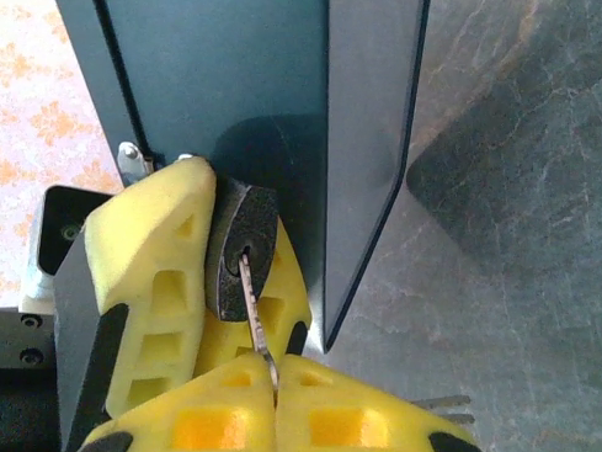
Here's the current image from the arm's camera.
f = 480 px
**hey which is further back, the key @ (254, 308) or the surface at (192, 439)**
key @ (254, 308)

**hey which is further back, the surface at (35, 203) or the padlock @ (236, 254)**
surface at (35, 203)

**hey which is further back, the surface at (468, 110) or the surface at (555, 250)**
surface at (468, 110)

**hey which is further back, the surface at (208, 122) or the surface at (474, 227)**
surface at (474, 227)

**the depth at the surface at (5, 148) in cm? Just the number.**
59.9

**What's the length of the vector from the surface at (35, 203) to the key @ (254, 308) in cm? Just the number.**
60.6

